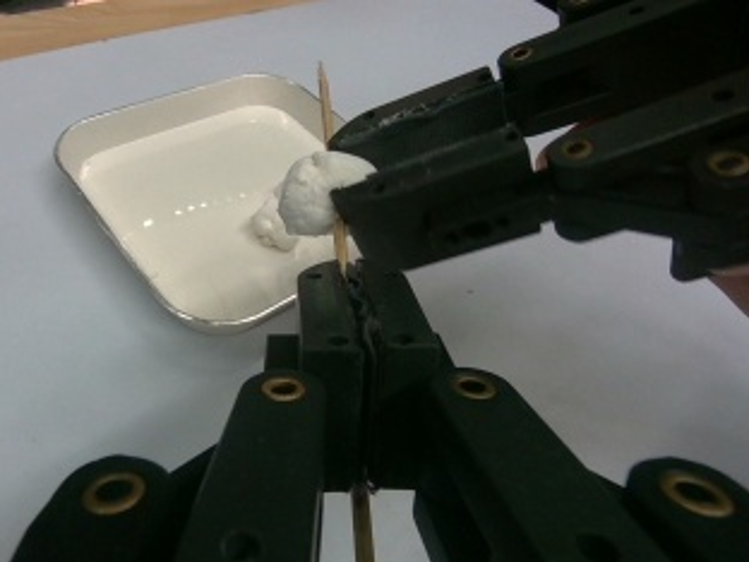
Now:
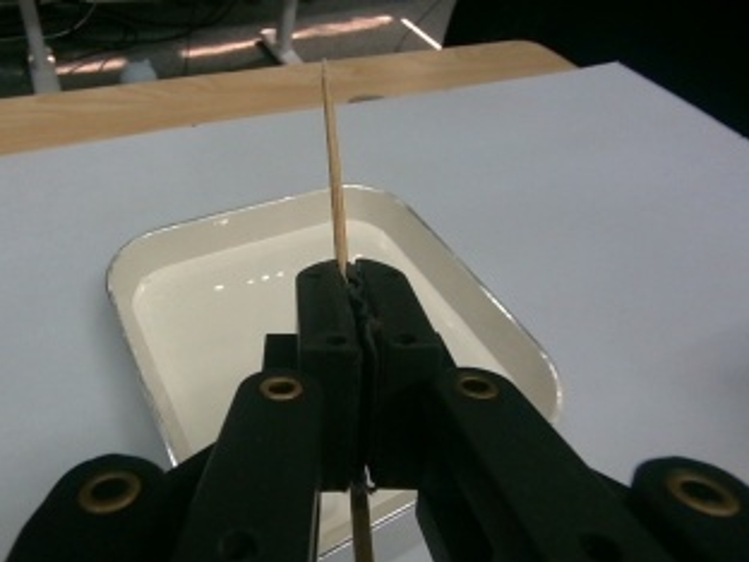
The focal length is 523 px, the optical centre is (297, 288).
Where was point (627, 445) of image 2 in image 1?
hidden
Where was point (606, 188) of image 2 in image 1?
[466, 68]
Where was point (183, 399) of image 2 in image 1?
[137, 243]
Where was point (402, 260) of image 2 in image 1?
[302, 132]
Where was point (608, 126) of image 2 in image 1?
[468, 20]
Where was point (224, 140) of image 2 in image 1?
[135, 51]
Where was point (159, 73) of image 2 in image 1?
hidden
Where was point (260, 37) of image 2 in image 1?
out of view
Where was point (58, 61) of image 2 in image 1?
out of view
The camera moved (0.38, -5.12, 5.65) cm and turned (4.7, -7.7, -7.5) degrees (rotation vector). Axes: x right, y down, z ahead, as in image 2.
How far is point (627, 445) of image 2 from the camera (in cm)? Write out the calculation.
Match in image 1: hidden, so can't triangulate
Estimated depth ~ 21.1 cm
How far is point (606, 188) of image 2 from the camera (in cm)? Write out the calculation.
Match in image 1: (466, 68)
Lens distortion: small
Without the rotation = (466, 68) rotated by (-4.7, 7.7, 7.5) degrees = (567, 135)
Shift in y = 135 - 188 = -53 px
Pixels from centre = 135 - 288 = -153 px
Depth = (focal length * move down - pixels from centre * move ahead) / shift = (523 * (-5.12) - (-153) * 5.65) / (-53) = (-2677.76 - (-864.45)) / (-53) = -1813.31 / (-53) = 34.2 cm
